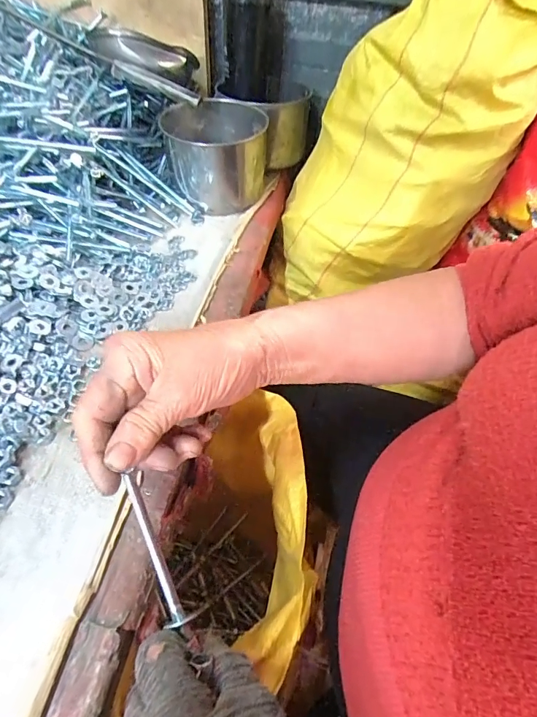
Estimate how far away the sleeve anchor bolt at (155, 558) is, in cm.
24.3
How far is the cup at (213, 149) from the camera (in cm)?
55.9
